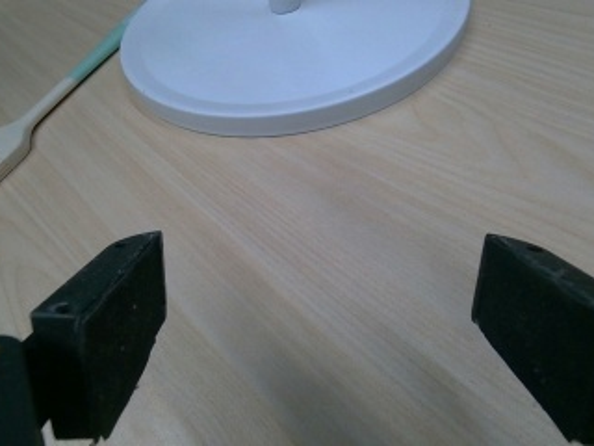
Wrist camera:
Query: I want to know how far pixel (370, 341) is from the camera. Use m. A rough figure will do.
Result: About 0.13m.
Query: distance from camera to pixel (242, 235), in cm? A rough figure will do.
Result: It's 16cm away.
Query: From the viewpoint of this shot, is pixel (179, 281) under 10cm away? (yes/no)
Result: No
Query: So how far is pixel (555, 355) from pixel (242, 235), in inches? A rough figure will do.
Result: About 4in.
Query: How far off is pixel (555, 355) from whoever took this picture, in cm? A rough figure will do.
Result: It's 7cm away.
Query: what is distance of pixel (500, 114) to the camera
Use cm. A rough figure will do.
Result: About 18cm from the camera.
